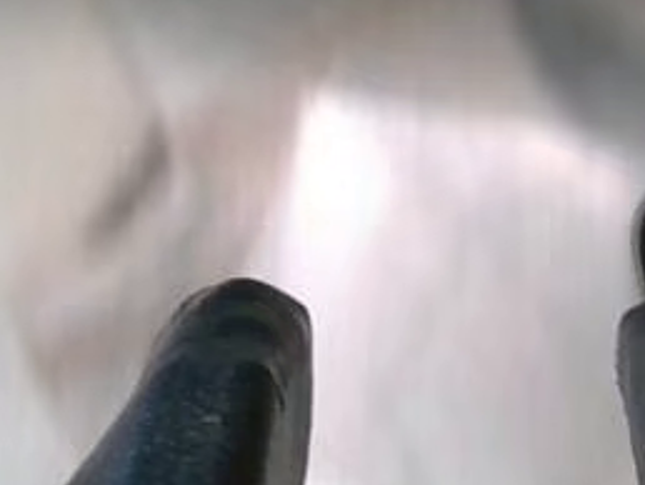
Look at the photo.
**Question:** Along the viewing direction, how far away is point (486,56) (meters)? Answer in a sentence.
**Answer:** Measured from the camera, point (486,56) is 0.641 meters away.

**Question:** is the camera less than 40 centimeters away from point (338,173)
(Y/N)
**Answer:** N

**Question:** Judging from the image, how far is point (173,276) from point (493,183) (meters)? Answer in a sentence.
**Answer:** Measured in 3D, the distance from point (173,276) to point (493,183) is 0.223 meters.

